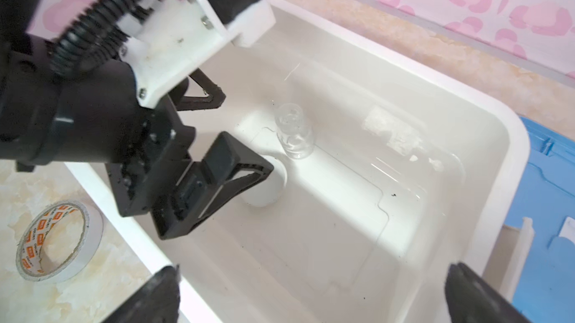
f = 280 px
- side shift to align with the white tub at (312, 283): right 0.004 m
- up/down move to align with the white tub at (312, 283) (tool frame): down 0.209 m
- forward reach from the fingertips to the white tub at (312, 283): 0.144 m
